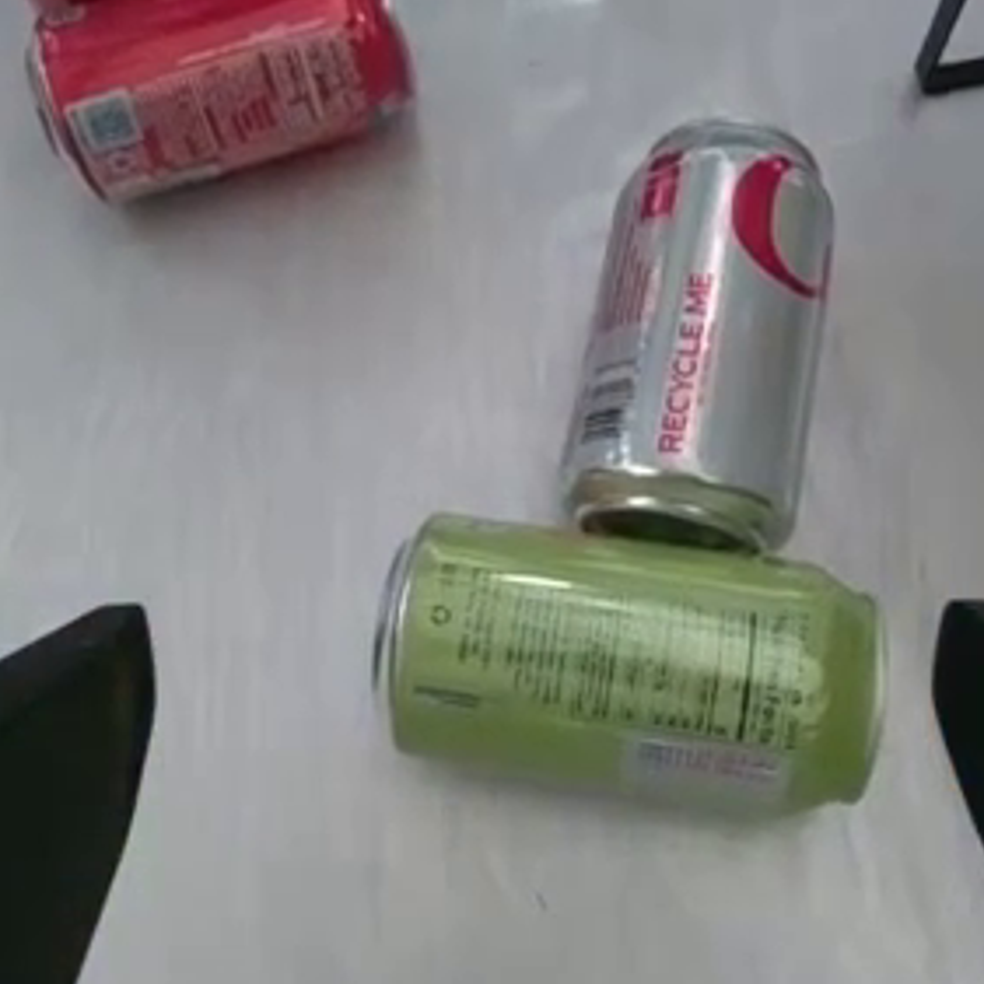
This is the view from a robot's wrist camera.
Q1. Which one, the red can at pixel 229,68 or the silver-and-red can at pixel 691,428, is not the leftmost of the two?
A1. The silver-and-red can

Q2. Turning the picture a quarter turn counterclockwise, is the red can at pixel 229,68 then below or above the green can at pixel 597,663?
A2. Below

